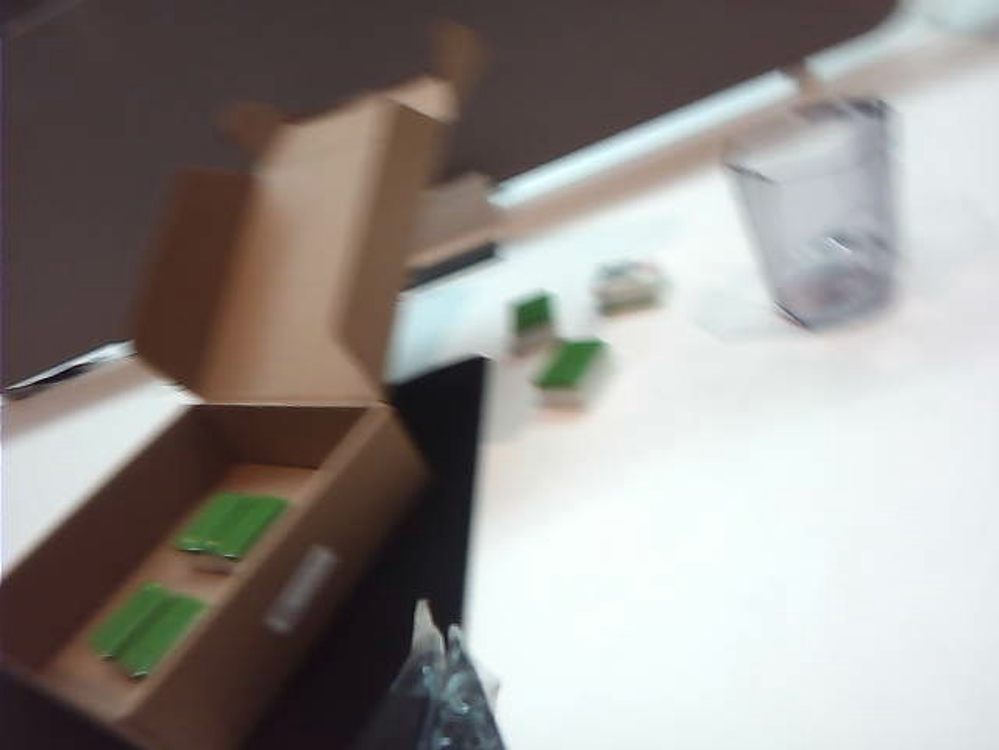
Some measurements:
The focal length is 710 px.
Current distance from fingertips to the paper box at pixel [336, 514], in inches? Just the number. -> 11.0
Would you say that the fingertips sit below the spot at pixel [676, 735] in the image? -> no
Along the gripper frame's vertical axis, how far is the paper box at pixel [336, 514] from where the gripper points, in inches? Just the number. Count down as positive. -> 6.7
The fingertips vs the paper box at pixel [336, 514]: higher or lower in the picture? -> lower
